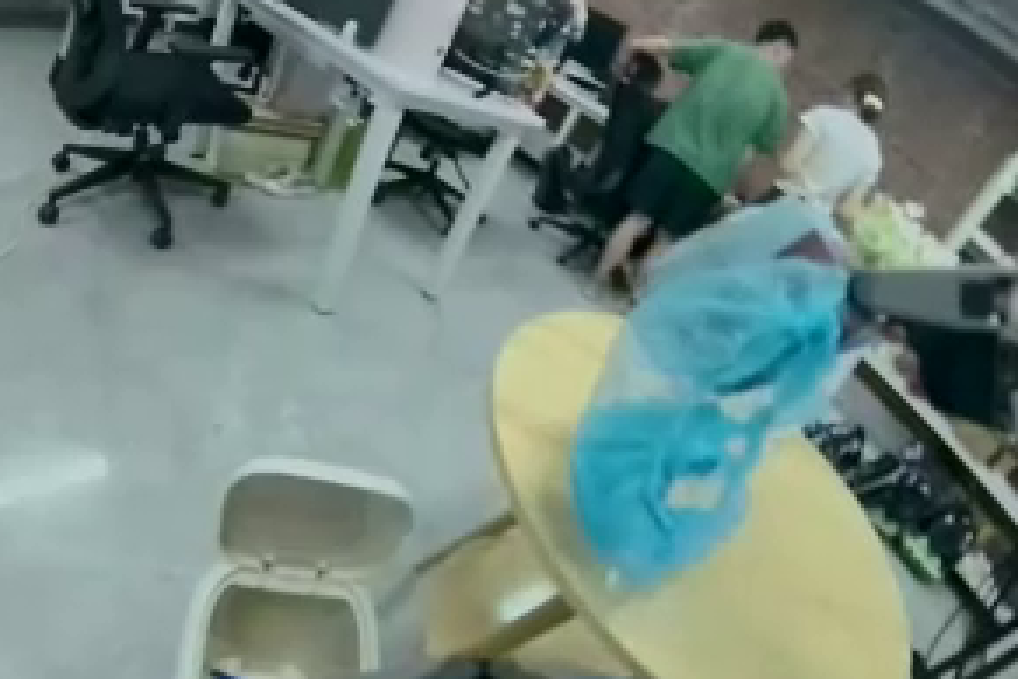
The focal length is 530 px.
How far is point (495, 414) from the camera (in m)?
0.470
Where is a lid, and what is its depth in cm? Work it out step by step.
Pixel: (292, 512)
Edges: (225, 504), (405, 530)
Size in the image = sqrt((405 - 225)^2 + (530 - 504)^2) = 182 px
Actual size ≈ 17.9 cm
Distance = focal length * actual size / size in the image = 530 * 17.9 / 182 = 52.1 cm
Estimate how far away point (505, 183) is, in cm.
350.7
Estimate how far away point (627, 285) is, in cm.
288.8
